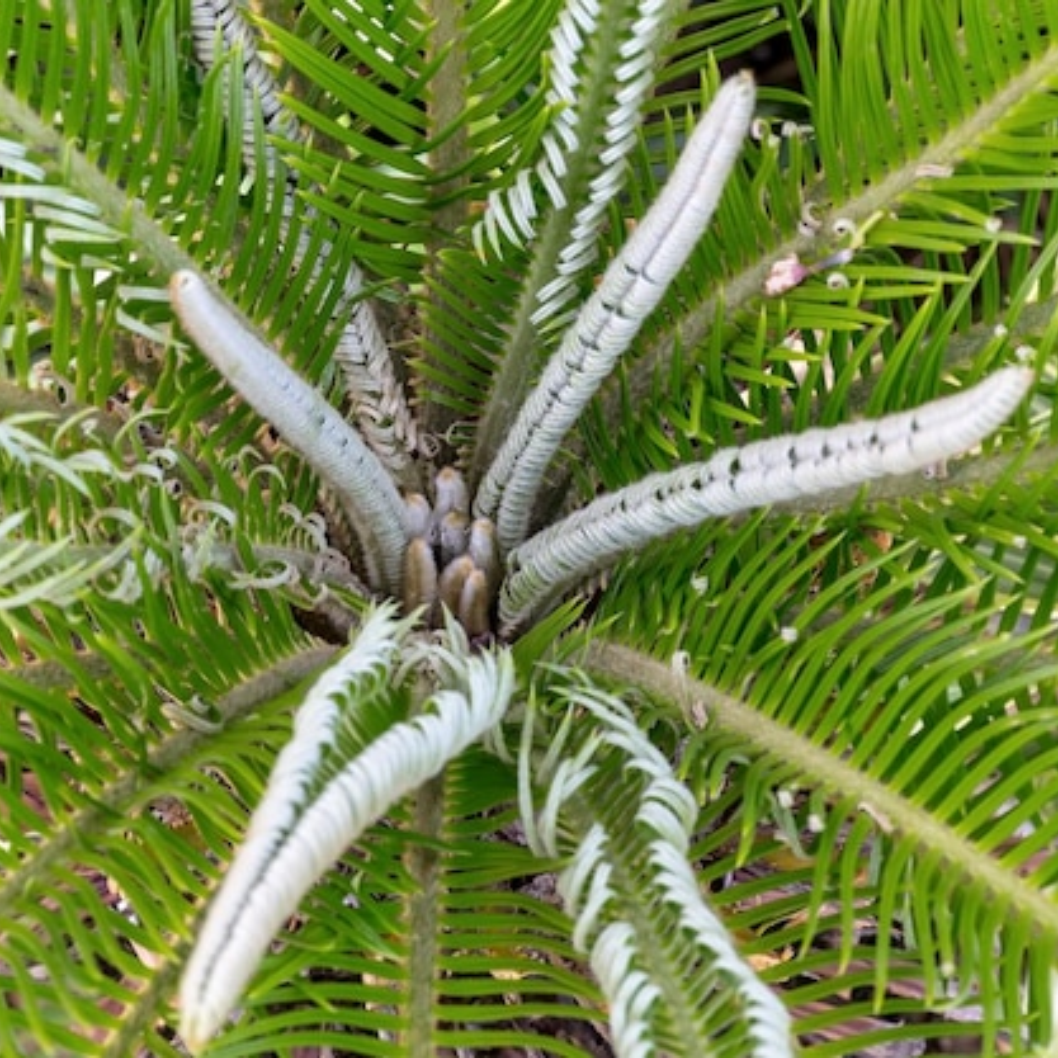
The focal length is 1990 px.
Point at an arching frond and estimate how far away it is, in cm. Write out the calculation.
Pixel: (328, 828)
Edge pixels: (181, 1005), (490, 655)
Apparent size = sqrt((490 - 181)^2 + (1005 - 655)^2) = 467 px
True size ≈ 16.3 cm
Distance = focal length * true size / apparent size = 1990 * 16.3 / 467 = 69.5 cm
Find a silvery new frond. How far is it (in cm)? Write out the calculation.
Pixel: (749, 485)
Edge pixels: (501, 592), (1028, 389)
Apparent size = sqrt((1028 - 501)^2 + (592 - 389)^2) = 565 px
True size ≈ 24.3 cm
Distance = focal length * true size / apparent size = 1990 * 24.3 / 565 = 85.6 cm
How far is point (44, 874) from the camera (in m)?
0.872
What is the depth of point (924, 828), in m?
0.878
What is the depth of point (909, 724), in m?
0.889
